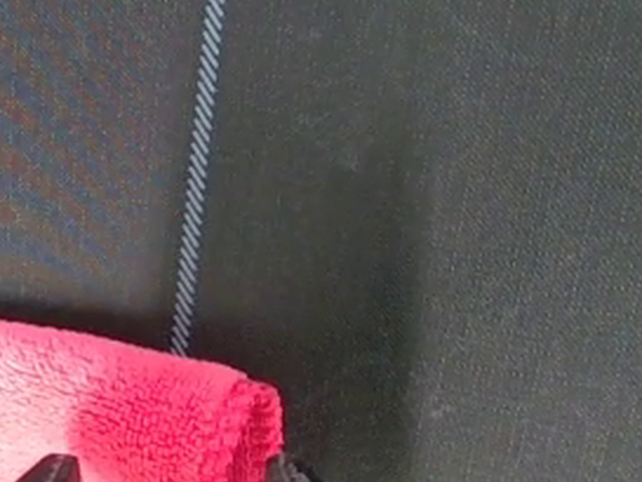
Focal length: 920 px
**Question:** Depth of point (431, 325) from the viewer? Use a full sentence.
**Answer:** Point (431, 325) appears at a camera distance of 15.8 cm.

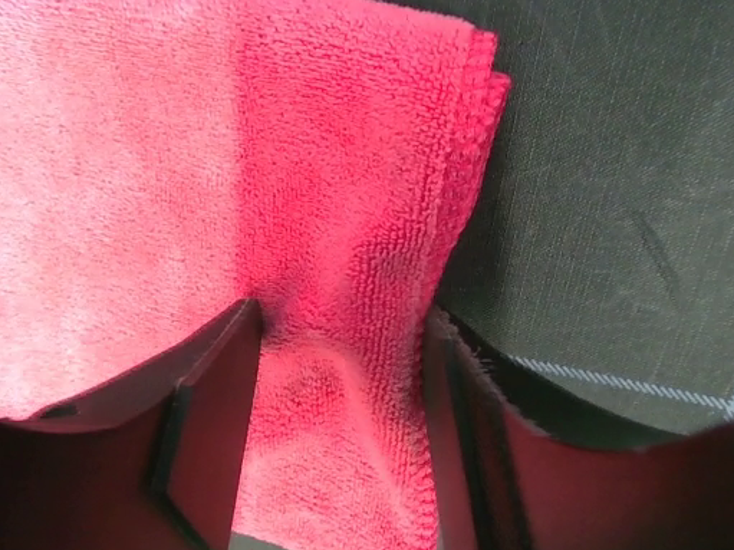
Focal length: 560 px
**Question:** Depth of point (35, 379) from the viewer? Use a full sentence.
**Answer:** Point (35, 379) appears at a camera distance of 16.8 cm.

